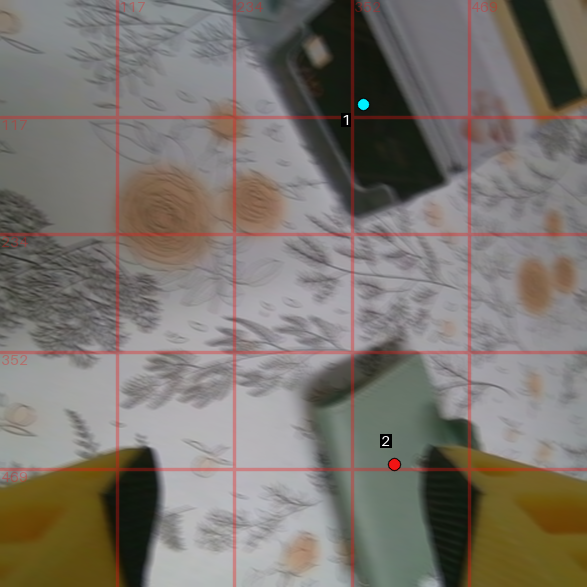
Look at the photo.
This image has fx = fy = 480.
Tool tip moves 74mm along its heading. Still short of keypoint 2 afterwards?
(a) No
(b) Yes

(b) Yes

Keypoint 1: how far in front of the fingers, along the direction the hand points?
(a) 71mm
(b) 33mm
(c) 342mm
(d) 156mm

(d) 156mm

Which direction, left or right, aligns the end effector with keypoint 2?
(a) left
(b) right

(b) right

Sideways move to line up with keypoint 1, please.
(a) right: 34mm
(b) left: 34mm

(a) right: 34mm

